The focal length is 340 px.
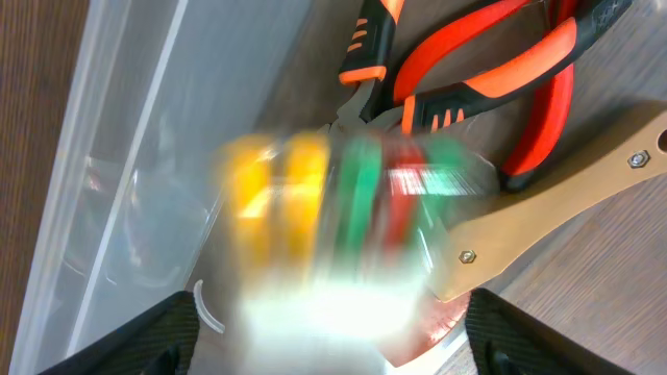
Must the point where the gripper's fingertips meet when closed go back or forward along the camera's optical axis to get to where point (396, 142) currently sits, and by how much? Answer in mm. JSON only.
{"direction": "forward", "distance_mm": 23}

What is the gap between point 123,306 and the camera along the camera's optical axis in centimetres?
21.6

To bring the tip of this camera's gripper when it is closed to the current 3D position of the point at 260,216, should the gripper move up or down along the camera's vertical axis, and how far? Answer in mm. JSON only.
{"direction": "up", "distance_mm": 24}

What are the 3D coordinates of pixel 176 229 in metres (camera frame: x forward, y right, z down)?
(0.191, -0.089, 0.023)

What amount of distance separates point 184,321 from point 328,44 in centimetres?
12.0

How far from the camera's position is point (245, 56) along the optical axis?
0.501 ft

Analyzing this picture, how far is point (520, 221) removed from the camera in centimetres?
14.7

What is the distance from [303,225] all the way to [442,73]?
0.09 metres

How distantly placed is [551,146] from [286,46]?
12.0 cm

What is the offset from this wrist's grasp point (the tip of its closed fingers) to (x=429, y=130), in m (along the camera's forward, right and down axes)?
(0.027, 0.035, -0.055)

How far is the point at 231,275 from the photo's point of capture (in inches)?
7.80

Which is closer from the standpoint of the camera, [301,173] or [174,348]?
[174,348]

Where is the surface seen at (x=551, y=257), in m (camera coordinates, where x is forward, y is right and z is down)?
(0.173, 0.112, 0.036)

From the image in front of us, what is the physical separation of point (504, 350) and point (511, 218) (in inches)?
3.32

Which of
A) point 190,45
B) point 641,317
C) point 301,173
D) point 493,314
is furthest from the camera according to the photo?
point 641,317

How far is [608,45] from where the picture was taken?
0.447 feet

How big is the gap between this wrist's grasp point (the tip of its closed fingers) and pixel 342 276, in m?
0.04

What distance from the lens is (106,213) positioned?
19.1 centimetres

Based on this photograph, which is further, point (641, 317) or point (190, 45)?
point (641, 317)

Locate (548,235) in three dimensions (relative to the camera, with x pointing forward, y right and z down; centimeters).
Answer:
(16.9, 10.8, 2.4)

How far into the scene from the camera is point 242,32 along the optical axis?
0.15 metres

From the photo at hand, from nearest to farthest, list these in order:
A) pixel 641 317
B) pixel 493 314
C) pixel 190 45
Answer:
pixel 493 314 → pixel 190 45 → pixel 641 317

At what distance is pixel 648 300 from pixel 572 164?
101 millimetres

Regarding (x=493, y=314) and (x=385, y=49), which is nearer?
(x=493, y=314)

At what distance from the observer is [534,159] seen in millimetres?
140

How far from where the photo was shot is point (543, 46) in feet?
0.36
